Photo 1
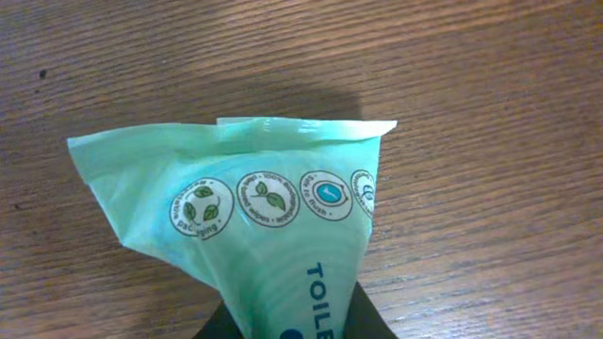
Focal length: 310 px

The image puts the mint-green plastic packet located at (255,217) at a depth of 3.1 inches.
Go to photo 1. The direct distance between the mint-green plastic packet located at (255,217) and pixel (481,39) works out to 4.4 inches.
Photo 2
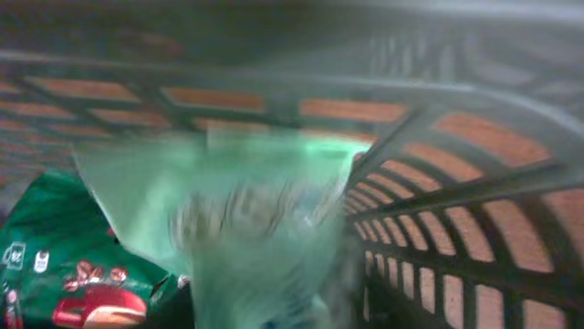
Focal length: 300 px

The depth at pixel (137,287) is 7.6 inches.
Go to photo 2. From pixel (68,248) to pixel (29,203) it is 2.4 inches.
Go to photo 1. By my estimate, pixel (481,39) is 4.7 inches from the camera.
